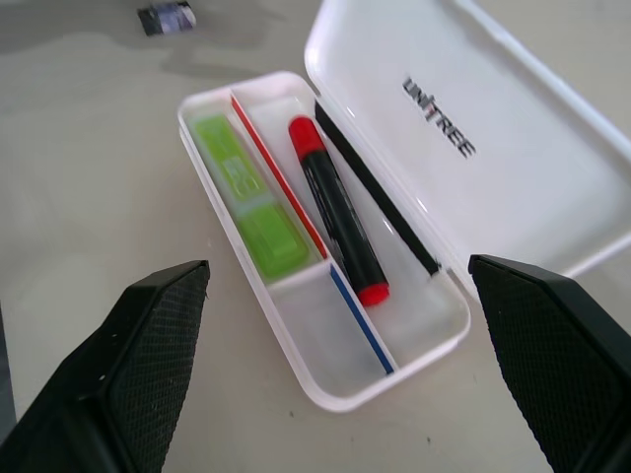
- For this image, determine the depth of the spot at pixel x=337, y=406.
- About 0.168 meters.
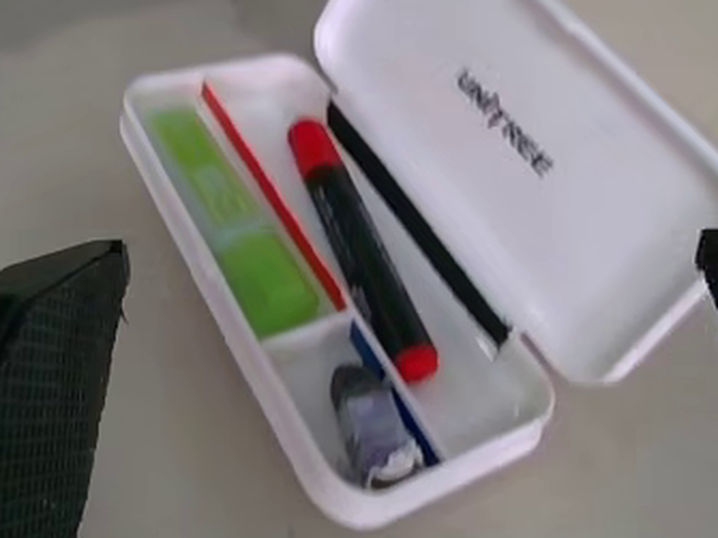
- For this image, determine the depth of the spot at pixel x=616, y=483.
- About 0.282 meters.
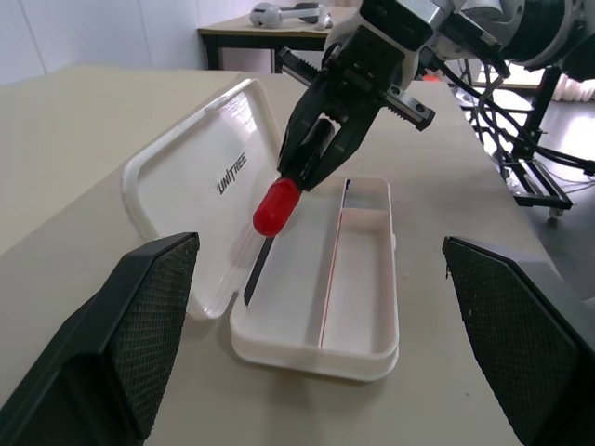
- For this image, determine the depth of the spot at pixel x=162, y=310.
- About 0.076 meters.
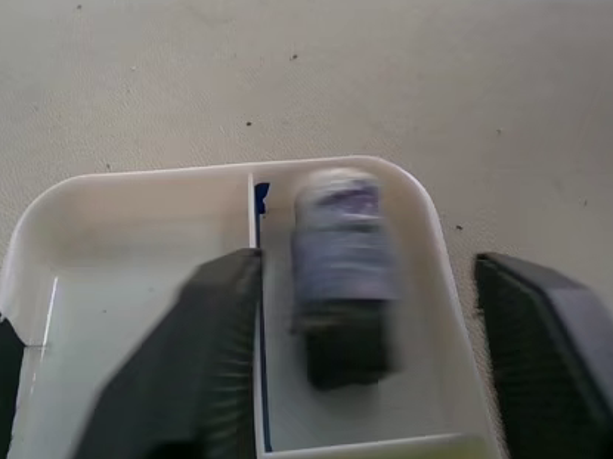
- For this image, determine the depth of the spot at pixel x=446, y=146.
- About 0.150 meters.
